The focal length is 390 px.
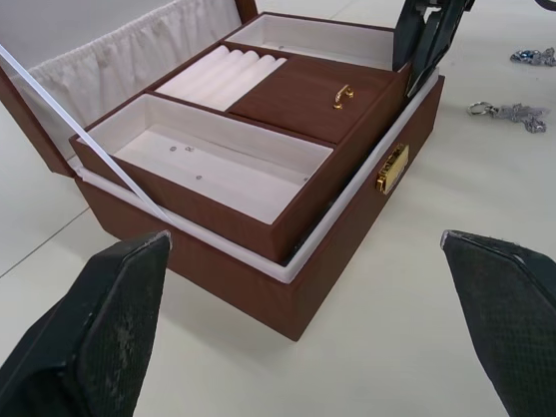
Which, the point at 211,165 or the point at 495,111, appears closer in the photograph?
the point at 211,165

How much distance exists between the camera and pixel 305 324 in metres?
0.21

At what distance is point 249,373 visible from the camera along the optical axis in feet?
0.68

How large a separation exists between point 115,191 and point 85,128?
59mm

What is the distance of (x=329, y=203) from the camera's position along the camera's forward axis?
214mm

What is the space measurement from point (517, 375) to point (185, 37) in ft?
1.05

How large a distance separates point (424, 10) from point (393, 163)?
0.382 ft

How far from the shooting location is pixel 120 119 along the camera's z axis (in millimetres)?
274

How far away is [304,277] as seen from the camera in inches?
7.31

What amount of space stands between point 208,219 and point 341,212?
0.227 feet

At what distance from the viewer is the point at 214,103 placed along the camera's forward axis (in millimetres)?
283

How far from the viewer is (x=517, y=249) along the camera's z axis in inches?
3.06

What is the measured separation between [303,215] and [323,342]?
7.3cm

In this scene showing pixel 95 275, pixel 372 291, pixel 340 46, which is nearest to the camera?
pixel 95 275

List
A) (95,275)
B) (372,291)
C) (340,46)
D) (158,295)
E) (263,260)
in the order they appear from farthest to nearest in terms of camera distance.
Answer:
(340,46), (372,291), (263,260), (158,295), (95,275)

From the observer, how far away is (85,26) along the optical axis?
9.91 inches

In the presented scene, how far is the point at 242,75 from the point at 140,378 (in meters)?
0.27

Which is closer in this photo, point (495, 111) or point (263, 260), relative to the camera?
point (263, 260)

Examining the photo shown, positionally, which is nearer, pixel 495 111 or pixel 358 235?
pixel 358 235

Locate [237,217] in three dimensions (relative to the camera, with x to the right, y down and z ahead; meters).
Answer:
(-0.019, 0.004, 0.180)

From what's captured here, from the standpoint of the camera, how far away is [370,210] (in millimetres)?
248

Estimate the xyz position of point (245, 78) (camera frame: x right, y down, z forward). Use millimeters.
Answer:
(-26, -101, 302)

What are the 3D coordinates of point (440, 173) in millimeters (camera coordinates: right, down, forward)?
(122, -26, 295)
